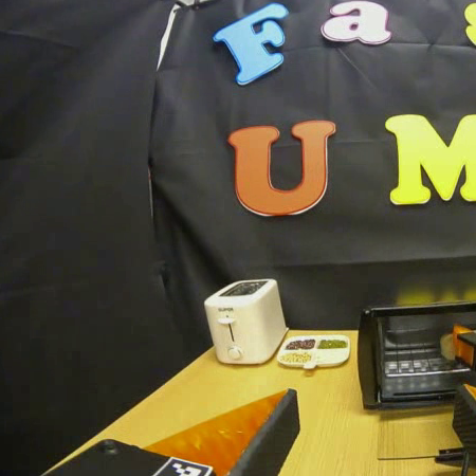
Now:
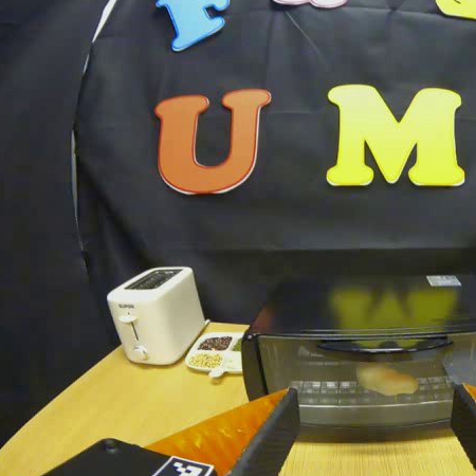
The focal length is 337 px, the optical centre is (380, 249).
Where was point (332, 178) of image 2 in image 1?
[395, 198]
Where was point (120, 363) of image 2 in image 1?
[211, 364]
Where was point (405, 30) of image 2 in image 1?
[444, 62]
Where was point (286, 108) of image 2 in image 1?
[349, 137]
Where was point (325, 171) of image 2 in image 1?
[388, 192]
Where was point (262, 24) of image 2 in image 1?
[319, 60]
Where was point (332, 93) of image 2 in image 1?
[389, 123]
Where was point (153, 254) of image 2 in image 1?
[233, 271]
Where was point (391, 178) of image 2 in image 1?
[446, 196]
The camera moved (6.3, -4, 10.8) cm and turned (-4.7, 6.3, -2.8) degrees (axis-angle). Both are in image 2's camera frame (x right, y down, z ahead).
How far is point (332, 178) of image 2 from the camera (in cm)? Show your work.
Match in image 1: (395, 198)
Lens distortion: too large to triangulate
Depth ~ 71.7 cm
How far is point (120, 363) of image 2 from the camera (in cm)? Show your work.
Match in image 1: (211, 364)
Lens distortion: too large to triangulate
Depth ~ 44.3 cm
